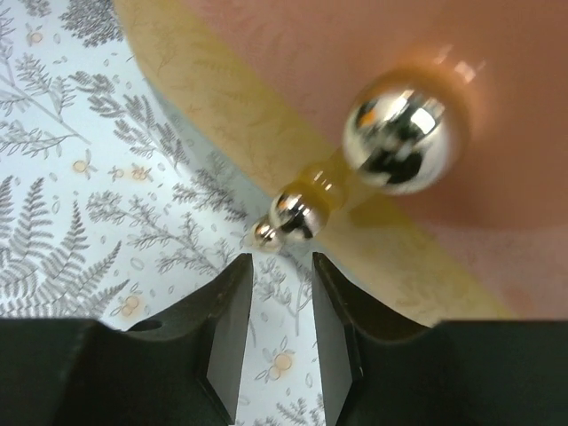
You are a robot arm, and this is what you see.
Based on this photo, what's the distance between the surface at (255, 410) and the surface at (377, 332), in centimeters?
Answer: 21.7 centimetres.
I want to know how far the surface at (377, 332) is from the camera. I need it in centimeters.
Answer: 6.9 centimetres.
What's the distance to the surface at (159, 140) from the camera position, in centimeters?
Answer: 26.7 centimetres.
